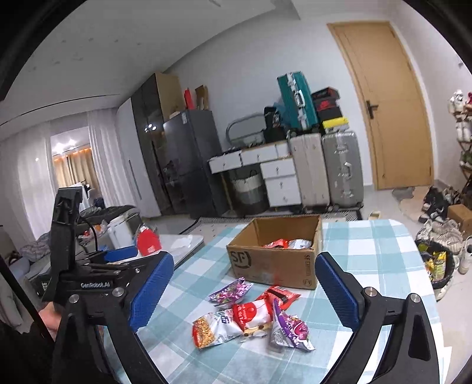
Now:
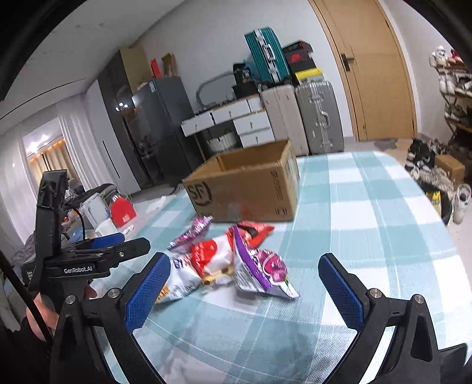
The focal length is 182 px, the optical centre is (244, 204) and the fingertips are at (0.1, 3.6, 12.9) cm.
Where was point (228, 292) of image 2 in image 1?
[261, 342]
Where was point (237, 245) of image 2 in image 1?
[276, 312]
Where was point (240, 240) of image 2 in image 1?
[277, 307]
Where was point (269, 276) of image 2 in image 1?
[296, 336]
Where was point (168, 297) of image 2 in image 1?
[213, 343]
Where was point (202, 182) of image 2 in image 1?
[245, 252]
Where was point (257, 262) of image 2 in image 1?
[291, 328]
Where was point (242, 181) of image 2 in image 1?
[279, 257]
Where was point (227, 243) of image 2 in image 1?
[264, 307]
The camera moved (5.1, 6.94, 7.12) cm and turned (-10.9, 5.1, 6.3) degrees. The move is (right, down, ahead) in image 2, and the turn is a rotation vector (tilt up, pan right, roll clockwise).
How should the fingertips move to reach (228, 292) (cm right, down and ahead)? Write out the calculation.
Same point in image 1: (261, 342)
Lens distortion: too large to triangulate
Estimated depth ≈ 21.9 cm
Right of the camera ≈ -2.1 cm
Down from the camera ≈ 11.7 cm
From the fingertips = (right, down, depth) − fingertips = (-2.1, 11.7, 21.9) − (0.1, 3.6, 12.9) = (-2.2, 8.1, 9.0) cm
Between the fingers? no
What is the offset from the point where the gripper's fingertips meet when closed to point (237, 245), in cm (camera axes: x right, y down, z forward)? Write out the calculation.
Same point in image 1: (276, 312)
Lens distortion: too large to triangulate
Estimated depth ≈ 19.5 cm
Right of the camera = (x − centre x) × depth / focal length = (237 − 244) × 19.5 / 182 = -0.8 cm
Down from the camera = (y − centre y) × depth / focal length = (245 − 204) × 19.5 / 182 = 4.4 cm
From the fingertips = (right, down, depth) − fingertips = (-0.8, 4.4, 19.5) − (0.1, 3.6, 12.9) = (-0.9, 0.8, 6.6) cm
Between the fingers? no
